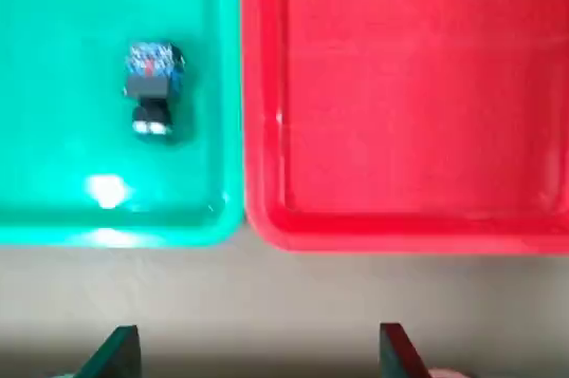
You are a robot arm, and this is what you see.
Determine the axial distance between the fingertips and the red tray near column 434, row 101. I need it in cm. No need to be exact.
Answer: 16 centimetres.
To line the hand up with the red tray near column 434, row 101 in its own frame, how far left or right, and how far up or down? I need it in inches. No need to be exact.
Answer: 5 inches right, 4 inches up.
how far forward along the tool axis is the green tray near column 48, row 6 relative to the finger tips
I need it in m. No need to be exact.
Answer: 0.19 metres.
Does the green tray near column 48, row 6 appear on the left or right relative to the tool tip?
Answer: Left.
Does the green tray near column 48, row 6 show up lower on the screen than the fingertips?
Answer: No.
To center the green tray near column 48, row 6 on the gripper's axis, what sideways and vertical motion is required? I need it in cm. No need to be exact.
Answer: 18 centimetres left, 18 centimetres up.
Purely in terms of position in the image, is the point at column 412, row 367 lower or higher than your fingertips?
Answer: Lower.
